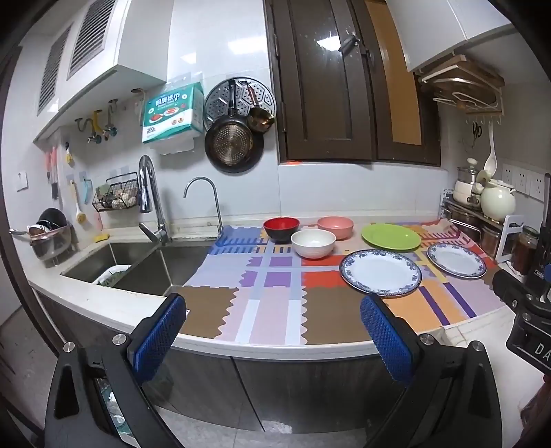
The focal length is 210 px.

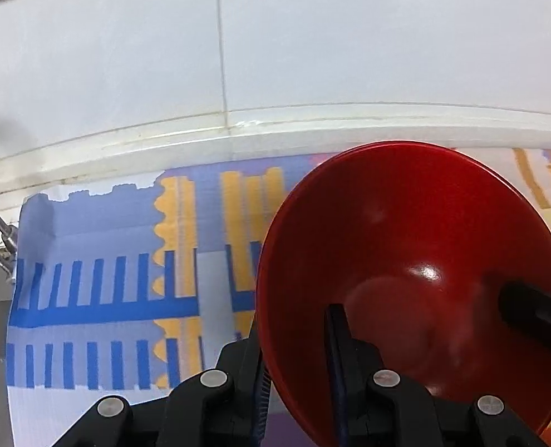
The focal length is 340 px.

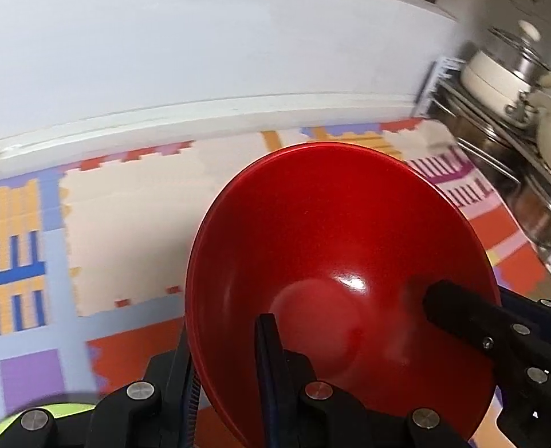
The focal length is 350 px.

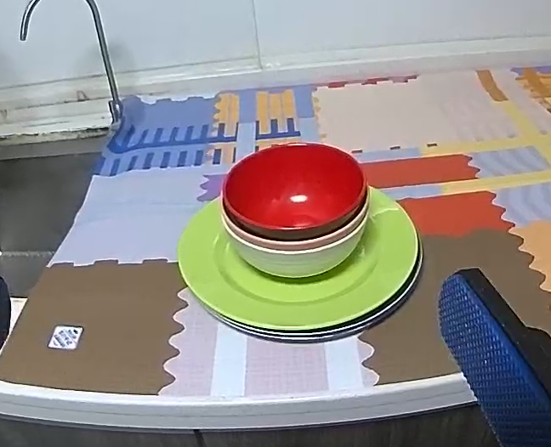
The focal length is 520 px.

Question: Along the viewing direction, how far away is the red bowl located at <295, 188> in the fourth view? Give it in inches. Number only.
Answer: 18.1

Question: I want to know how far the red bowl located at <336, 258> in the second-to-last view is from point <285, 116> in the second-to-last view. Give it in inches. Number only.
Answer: 14.9

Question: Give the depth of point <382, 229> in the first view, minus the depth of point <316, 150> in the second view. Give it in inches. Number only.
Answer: 14.1

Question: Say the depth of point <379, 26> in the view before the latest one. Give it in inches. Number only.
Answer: 18.1

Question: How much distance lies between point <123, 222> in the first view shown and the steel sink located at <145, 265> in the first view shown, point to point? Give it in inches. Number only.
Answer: 16.6

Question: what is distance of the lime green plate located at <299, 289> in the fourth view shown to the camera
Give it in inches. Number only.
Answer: 17.1

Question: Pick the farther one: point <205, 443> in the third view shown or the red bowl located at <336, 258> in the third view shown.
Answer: point <205, 443> in the third view shown

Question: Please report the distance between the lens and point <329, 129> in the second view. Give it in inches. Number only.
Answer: 12.3

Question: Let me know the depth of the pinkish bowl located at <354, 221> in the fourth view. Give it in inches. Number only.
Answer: 15.9

